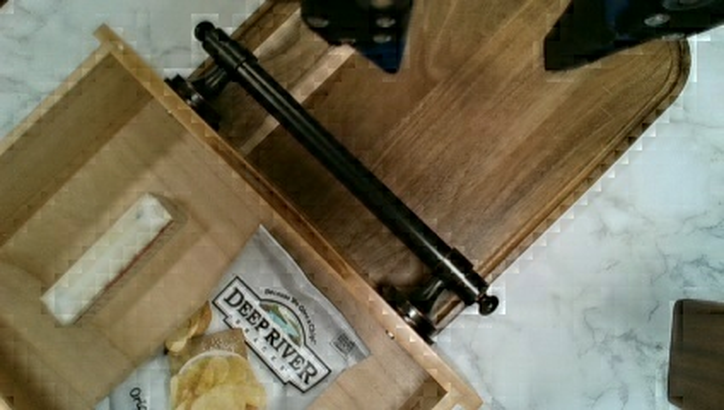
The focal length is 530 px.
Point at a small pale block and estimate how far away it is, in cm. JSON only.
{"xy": [103, 257], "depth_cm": 40.1}
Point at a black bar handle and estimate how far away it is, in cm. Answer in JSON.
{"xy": [342, 168], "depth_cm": 37.9}
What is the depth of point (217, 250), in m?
0.435
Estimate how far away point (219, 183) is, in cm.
44.3
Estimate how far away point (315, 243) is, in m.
0.351
